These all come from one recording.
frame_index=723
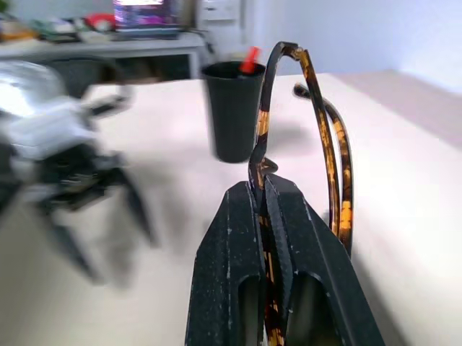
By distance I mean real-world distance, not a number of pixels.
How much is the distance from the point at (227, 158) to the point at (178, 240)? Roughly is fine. about 0.14 metres
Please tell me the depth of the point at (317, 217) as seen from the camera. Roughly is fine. about 0.07 metres
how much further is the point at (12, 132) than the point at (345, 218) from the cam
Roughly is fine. about 0.09 metres
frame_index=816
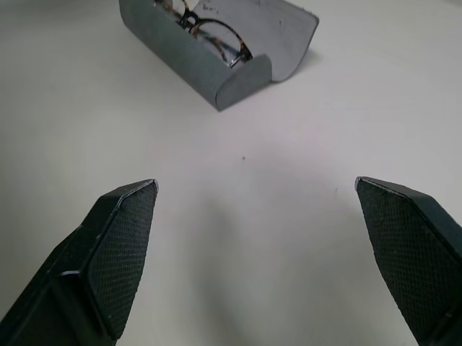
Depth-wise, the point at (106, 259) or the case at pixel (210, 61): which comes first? the point at (106, 259)
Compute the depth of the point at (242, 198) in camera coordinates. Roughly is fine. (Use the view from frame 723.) about 0.08 metres
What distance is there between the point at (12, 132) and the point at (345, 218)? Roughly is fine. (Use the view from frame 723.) about 0.20 metres
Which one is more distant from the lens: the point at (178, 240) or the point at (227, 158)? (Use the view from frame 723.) the point at (227, 158)
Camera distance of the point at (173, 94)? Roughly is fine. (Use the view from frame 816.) about 0.24 metres
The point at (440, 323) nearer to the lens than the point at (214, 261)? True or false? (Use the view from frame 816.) true
